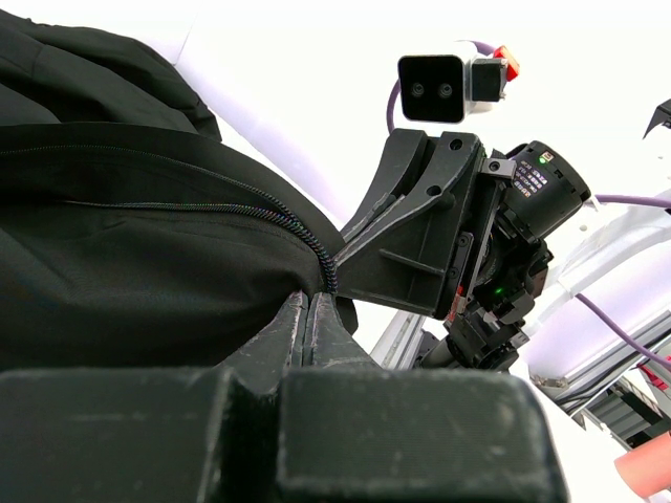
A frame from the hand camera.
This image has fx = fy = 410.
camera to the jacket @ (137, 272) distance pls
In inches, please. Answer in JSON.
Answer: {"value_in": 6}
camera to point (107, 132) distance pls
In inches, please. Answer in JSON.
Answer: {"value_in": 6}
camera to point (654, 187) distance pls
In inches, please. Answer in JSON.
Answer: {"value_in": 13}
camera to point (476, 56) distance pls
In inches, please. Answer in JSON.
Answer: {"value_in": 9}
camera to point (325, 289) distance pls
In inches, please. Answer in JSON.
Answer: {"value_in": 6}
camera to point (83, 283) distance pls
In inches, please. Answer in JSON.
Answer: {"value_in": 6}
